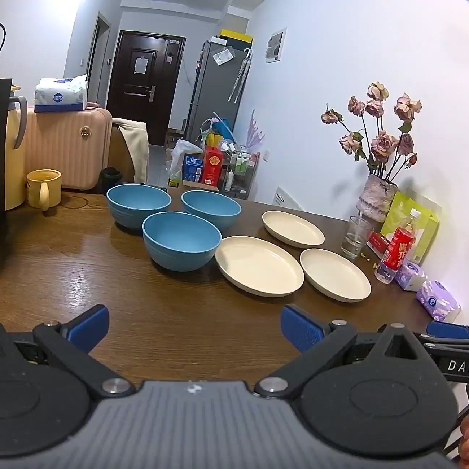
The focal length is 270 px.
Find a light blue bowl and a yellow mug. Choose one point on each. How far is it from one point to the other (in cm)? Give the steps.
Light blue bowl: at (182, 241), depth ≈ 57.0 cm
Yellow mug: at (43, 183), depth ≈ 57.5 cm
Difference in the image plane ≈ 37.2 cm
Depth difference = 57.5 − 57.0 = 0.5 cm
Distance = √(difference in the image plane² + depth difference²) = √(37.2² + 0.5²) = 37.2 cm
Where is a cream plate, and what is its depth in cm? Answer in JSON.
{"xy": [290, 228], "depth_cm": 79.3}
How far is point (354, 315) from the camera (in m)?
0.50
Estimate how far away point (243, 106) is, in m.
2.89
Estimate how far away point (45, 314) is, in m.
0.35
